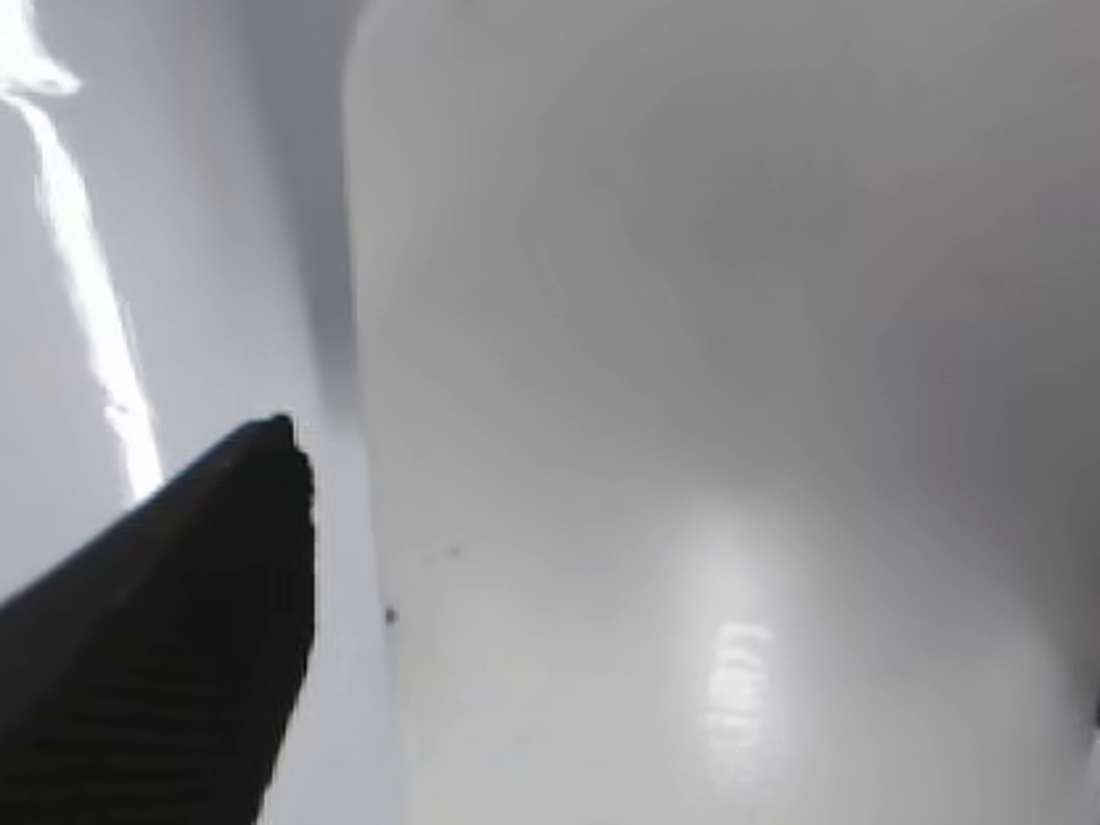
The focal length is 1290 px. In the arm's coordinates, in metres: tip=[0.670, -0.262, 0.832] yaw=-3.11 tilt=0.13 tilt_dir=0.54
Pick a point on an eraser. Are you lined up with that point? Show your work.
Eraser: at (762, 360)
Spot straight below the gripper: (688, 501)
Error right in the image: about 0.007 m
Error up in the image: about 0.025 m
Image right, in the arm's axes = (cos(yaw), sin(yaw)) = (cos(-3.11), sin(-3.11)) = (-1.000, -0.032)
Image up, in the arm's axes = (-sin(yaw), cos(yaw)) = (0.032, -1.000)
Move = error right * image right + error up * image up = 0.007 * (-1.000, -0.032) + 0.025 * (0.032, -1.000) = (-0.006, -0.025) m
Goal = tip + move = (0.670, -0.262) + (-0.006, -0.025) = (0.664, -0.287) m
Length of the move = sqrt((-0.006)^2 + (-0.025)^2) = 0.026 m
Lined up (within 0.02 m)? 0.026 >= 0.02, so no
